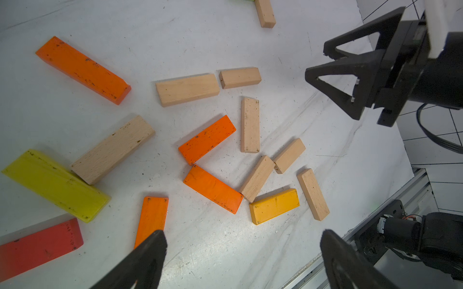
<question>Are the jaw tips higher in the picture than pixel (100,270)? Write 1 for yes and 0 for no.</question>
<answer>1</answer>
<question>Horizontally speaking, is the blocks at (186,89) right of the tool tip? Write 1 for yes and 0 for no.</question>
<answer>0</answer>
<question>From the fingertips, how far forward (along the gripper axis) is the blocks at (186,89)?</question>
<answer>7.4 in</answer>
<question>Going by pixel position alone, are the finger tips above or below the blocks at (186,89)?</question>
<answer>below</answer>
